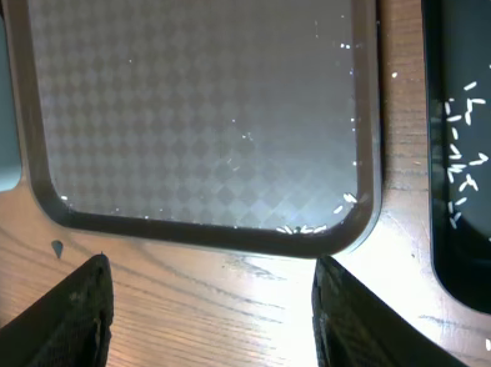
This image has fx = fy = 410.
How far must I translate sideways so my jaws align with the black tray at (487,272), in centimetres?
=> 15.2 cm to the right
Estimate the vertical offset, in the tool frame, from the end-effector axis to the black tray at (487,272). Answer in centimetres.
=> 8.5 cm down
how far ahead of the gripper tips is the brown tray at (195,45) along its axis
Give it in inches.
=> around 8.4 in
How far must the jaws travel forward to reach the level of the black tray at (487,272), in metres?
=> around 0.099 m
